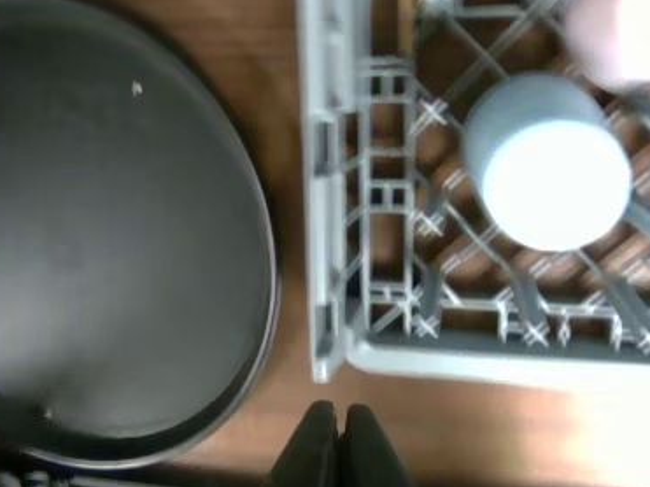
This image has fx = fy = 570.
ok so the surface at <544, 225> and the surface at <261, 77>, which one is further away from the camera in this shot -> The surface at <261, 77>
What is the true 3D distance from the surface at <267, 218> to the surface at <538, 6>? (in m) -> 0.206 meters
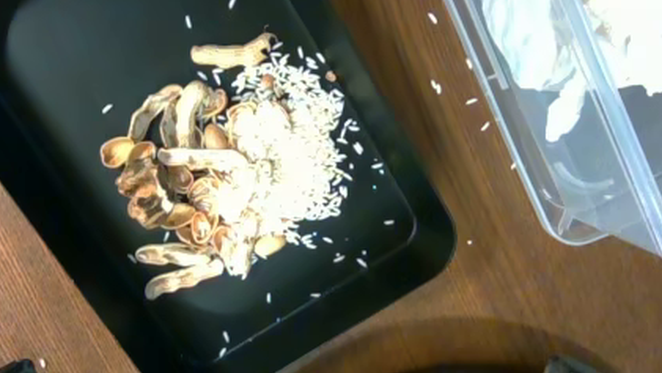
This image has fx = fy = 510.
ok so the surface at <521, 206> and the surface at <47, 202>, which one is further away from the camera in this shot -> The surface at <521, 206>
What is the true 3D distance from the surface at <554, 183> to the surface at <41, 367>? (in m) -> 0.337 meters
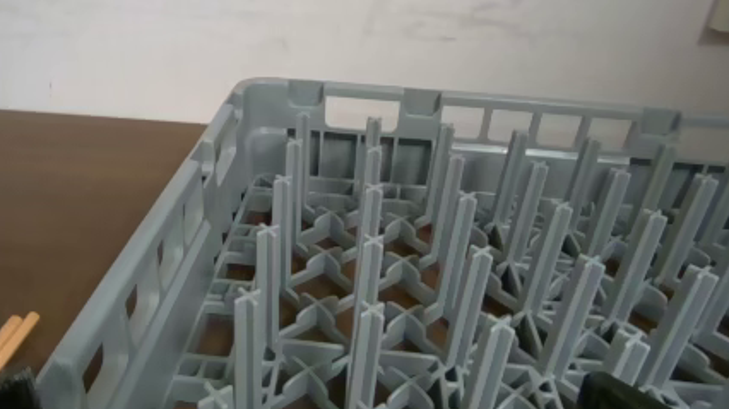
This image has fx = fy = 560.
ok so the surface at <437, 266> and the surface at <148, 264>, which one is further away from the camera in this shot -> The surface at <437, 266>
What is the true 3D distance from the surface at <240, 195> to the surface at <630, 303>? (in m) -> 0.284 meters
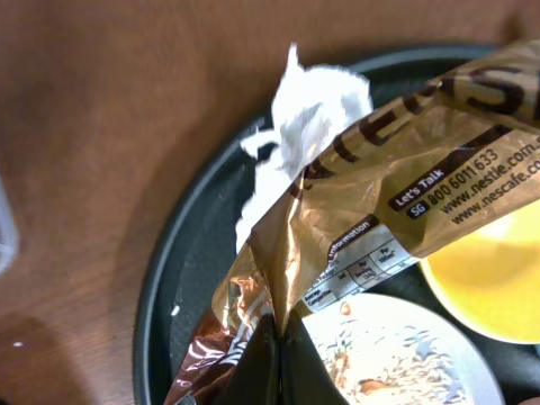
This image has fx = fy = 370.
What is the true 3D distance from the surface at <255, 386> to the surface at <349, 21>? (in m) -> 0.221 meters
